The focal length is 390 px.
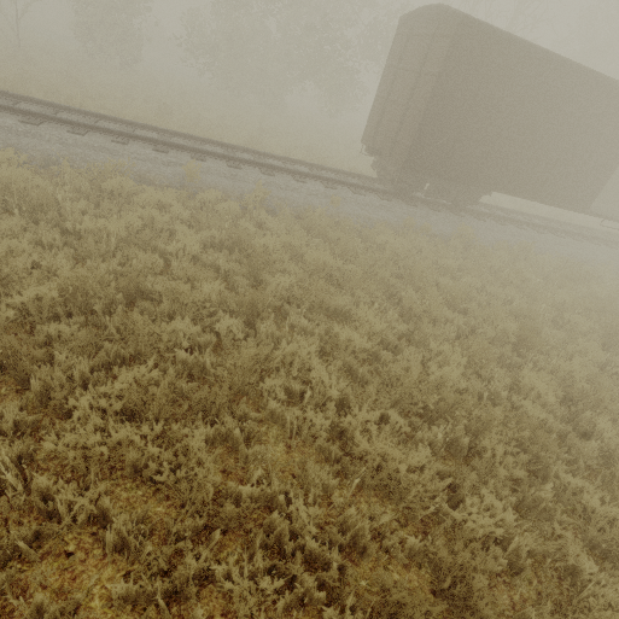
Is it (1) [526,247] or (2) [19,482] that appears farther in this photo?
(1) [526,247]

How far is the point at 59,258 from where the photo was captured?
224 inches

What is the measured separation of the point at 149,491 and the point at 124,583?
0.77 m

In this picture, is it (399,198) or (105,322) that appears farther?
(399,198)

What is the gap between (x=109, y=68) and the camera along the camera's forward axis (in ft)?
73.9

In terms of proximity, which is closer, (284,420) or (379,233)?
(284,420)

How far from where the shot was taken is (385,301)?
7713 mm

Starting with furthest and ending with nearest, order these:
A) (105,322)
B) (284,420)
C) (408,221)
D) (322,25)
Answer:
(322,25) → (408,221) → (105,322) → (284,420)

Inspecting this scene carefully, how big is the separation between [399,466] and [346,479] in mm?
725

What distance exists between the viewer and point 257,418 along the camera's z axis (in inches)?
175

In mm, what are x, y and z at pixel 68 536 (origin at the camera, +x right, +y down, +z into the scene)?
(-1924, 1811, 2929)

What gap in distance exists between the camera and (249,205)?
987cm

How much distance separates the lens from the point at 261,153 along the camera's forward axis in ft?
42.7

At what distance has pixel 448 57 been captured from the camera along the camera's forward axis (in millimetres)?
10374

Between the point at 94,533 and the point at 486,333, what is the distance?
7067 millimetres

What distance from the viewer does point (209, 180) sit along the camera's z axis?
10.1 meters

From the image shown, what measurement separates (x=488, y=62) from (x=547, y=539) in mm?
11353

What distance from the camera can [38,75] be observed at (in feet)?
53.1

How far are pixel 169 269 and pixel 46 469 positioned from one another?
4.13 m

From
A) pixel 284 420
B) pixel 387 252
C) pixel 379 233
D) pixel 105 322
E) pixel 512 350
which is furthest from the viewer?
pixel 379 233

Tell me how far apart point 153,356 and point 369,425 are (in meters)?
2.49

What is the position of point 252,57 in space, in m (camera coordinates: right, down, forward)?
(-3.75, -16.48, 26.31)

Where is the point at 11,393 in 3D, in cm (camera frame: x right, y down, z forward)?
(-312, 89, 392)
